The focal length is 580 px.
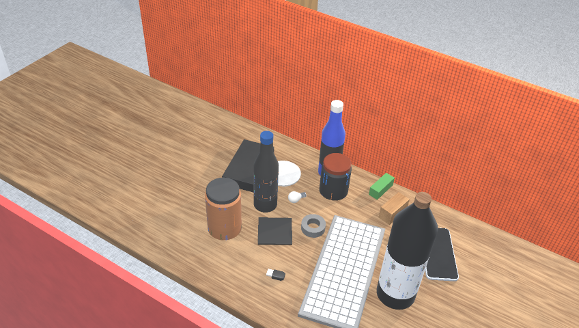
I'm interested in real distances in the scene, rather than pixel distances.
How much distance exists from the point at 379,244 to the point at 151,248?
1.771 feet

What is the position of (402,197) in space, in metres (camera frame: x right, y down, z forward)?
(0.285, 0.084, 1.472)

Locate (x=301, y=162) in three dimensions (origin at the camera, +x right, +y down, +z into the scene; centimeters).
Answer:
(3.3, -0.5, 160.9)

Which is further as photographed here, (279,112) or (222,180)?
(279,112)

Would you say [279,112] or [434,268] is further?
[279,112]

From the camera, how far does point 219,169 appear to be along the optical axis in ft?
5.17

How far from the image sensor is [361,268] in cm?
133.7

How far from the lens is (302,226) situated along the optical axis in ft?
4.65

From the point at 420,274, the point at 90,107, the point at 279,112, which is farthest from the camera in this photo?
the point at 279,112

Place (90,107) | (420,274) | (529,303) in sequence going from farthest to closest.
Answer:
1. (90,107)
2. (529,303)
3. (420,274)

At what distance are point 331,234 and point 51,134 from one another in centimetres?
85.1

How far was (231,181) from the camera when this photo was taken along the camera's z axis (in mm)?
1346

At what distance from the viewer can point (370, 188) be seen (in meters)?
1.51

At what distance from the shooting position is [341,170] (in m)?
1.44

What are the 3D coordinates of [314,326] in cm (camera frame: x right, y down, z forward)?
(5.3, 34.5, 124.0)

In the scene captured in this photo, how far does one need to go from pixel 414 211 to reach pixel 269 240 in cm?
41.8

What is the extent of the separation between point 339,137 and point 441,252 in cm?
37.4

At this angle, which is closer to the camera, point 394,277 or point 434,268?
point 394,277

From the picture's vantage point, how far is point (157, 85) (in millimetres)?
1840

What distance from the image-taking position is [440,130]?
5.991 ft

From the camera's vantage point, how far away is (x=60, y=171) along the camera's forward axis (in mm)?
1543

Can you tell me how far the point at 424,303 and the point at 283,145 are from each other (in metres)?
0.60

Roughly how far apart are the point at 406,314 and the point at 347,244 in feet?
0.70
